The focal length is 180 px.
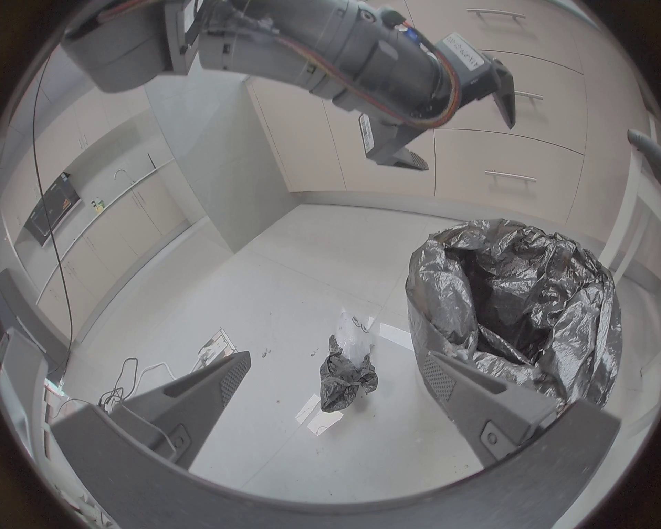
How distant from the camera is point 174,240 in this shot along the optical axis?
1.53 metres

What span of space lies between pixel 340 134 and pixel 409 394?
0.80m

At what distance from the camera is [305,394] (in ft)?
1.05

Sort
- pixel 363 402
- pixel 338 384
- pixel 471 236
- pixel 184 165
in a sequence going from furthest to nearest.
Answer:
1. pixel 184 165
2. pixel 363 402
3. pixel 338 384
4. pixel 471 236

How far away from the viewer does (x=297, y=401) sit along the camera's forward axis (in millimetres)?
313

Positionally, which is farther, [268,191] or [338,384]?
[268,191]

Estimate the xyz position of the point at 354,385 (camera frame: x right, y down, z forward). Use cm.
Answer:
(3.6, 19.0, 24.6)

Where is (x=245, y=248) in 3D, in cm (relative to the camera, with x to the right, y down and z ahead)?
(-44.1, -8.4, 86.8)

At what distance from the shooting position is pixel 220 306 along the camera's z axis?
595 millimetres

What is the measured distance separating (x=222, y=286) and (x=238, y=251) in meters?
0.25

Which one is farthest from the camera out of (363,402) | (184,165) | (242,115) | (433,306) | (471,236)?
(242,115)

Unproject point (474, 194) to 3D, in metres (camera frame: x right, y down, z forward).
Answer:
(0.447, -0.220, 0.440)

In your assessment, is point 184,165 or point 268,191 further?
point 268,191

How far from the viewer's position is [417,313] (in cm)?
13.8

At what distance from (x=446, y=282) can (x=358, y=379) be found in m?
0.20

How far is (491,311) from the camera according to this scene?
167mm

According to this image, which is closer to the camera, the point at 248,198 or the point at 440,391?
the point at 440,391

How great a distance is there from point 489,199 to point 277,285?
2.448ft

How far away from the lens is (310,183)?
0.86 meters

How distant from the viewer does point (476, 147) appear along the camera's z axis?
350mm

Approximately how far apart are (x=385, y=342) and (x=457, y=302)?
0.29m

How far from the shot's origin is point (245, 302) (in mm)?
576
